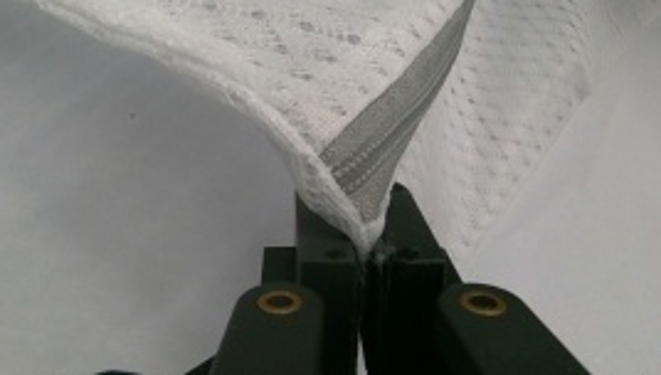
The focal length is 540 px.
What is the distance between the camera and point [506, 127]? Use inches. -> 7.2 in
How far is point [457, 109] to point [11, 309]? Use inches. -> 5.5 in
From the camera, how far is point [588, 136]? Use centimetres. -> 20.7 cm
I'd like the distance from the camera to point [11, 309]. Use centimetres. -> 10.3 cm
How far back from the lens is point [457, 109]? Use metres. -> 0.178 m
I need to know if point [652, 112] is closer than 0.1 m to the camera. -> no
